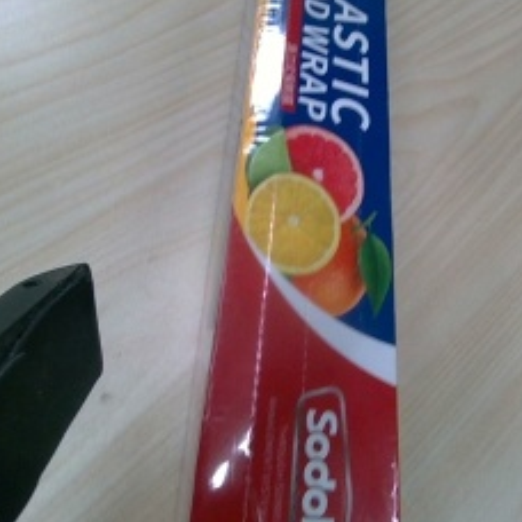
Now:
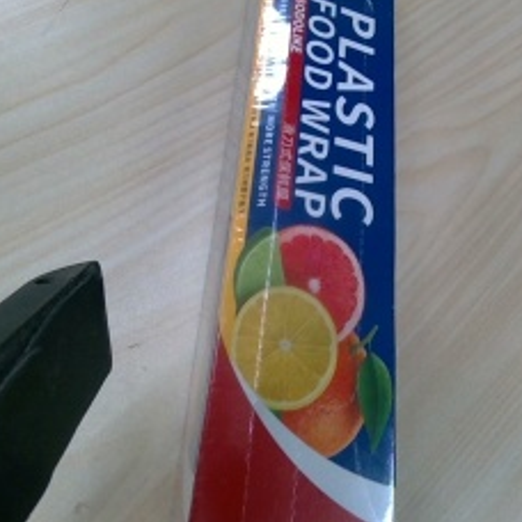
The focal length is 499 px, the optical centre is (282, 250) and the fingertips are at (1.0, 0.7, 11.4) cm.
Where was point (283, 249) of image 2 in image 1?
[289, 144]
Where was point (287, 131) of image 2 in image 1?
[290, 49]
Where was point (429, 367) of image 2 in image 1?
[426, 286]
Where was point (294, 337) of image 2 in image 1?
[301, 215]
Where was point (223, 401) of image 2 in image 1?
[239, 266]
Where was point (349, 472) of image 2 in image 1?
[355, 331]
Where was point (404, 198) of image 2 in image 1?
[398, 139]
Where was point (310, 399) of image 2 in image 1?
[317, 267]
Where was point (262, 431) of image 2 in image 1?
[275, 292]
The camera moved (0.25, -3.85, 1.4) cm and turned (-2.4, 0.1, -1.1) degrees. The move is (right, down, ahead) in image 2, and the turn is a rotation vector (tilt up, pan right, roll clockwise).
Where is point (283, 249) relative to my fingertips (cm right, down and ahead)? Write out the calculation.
Match in image 1: (289, 144)
Lens distortion: small
With the camera's turn undone = (289, 144) rotated by (2.4, -0.1, 1.1) degrees = (290, 122)
Shift in y = 122 − 249 = -127 px
Pixels from centre = 122 − 250 = -128 px
Depth = (focal length × move down − pixels from centre × move ahead) ÷ shift = (499 × (-3.85) − (-128) × 1.4) ÷ (-127) = (-1921.15 − (-179.2)) ÷ (-127) = -1741.95 ÷ (-127) = 13.7 cm
Right of the camera = (x − centre x) × depth ÷ focal length = (283 − 282) × 13.7 ÷ 499 = 0.0 cm
Down from the camera = (y − centre y) × depth ÷ focal length = (249 − 250) × 13.7 ÷ 499 = 0.0 cm
Offset = (right, down, depth) − fingertips = (0.0, 0.0, 13.7) − (1.0, 0.7, 11.4) = (-1.0, -0.7, 2.3) cm
Between the fingers? no
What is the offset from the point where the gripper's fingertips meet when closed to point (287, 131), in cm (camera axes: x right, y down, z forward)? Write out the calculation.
Match in image 1: (290, 49)
Lens distortion: small
With the camera's turn undone = (290, 49) rotated by (2.4, -0.1, 1.1) degrees = (293, 24)
Shift in y = 24 − 131 = -107 px
Pixels from centre = 24 − 250 = -226 px
Depth = (focal length × move down − pixels from centre × move ahead) ÷ shift = (499 × (-3.85) − (-226) × 1.4) ÷ (-107) = (-1921.15 − (-316.4)) ÷ (-107) = -1604.75 ÷ (-107) = 15.0 cm
Right of the camera = (x − centre x) × depth ÷ focal length = (287 − 282) × 15.0 ÷ 499 = 0.2 cm
Down from the camera = (y − centre y) × depth ÷ focal length = (131 − 250) × 15.0 ÷ 499 = -3.6 cm
Offset = (right, down, depth) − fingertips = (0.2, -3.6, 15.0) − (1.0, 0.7, 11.4) = (-0.8, -4.3, 3.6) cm
Between the fingers? no
